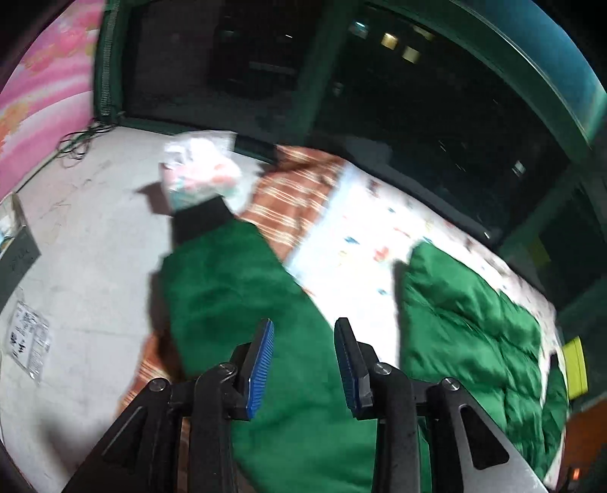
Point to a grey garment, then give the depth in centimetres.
grey garment not visible
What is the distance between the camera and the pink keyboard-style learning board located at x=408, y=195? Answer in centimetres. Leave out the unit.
not in view
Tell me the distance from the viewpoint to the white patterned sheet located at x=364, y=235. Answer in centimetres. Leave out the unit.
39.5
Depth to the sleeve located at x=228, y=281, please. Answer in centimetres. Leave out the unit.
24.1
